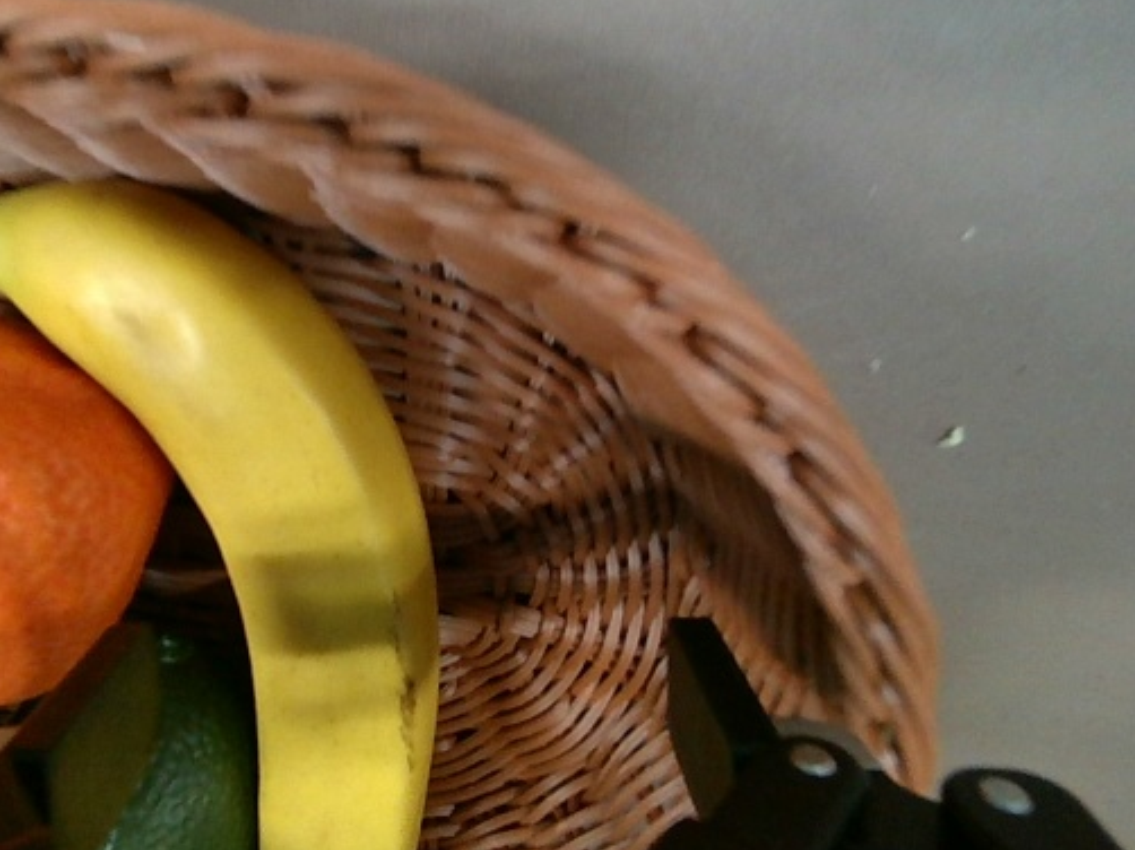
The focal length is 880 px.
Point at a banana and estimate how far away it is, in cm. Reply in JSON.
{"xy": [206, 337], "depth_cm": 14.6}
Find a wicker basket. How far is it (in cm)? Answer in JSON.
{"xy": [638, 457], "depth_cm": 18.7}
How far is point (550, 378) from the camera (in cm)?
18.2
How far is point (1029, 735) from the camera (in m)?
0.22
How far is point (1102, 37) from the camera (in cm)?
16.3
